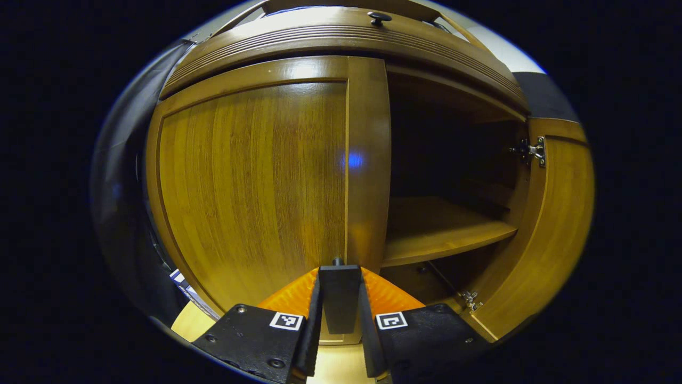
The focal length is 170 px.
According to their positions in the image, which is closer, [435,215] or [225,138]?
[225,138]

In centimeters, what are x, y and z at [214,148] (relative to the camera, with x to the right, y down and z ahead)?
(-10.5, -4.3, 10.9)

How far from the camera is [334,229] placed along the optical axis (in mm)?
129

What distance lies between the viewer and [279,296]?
0.082 metres

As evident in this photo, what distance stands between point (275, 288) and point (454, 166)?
44.0 centimetres

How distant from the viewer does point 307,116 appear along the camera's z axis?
10.7cm

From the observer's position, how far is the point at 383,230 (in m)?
0.122

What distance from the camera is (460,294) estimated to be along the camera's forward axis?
0.255 m

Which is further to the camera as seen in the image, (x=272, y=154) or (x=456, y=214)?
(x=456, y=214)

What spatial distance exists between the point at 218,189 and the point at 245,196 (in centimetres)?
3.0

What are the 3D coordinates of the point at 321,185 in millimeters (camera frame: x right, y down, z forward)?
(-13, -7, 120)

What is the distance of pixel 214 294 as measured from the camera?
0.527 ft

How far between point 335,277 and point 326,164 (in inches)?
3.52

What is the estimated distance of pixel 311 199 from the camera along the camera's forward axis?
0.123 meters

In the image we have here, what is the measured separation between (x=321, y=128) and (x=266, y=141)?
0.042m

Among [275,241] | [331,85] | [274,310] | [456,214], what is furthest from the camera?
[456,214]

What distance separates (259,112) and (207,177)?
0.077m

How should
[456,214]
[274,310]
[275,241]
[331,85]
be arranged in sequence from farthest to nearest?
[456,214] > [275,241] > [331,85] > [274,310]

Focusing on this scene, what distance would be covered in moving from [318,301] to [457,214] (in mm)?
274

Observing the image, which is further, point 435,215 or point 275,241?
point 435,215

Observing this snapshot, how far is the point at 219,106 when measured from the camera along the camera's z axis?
9.8 cm

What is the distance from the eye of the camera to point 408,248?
15.4 centimetres

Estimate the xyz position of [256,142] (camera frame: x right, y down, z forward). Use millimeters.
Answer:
(-62, -44, 110)
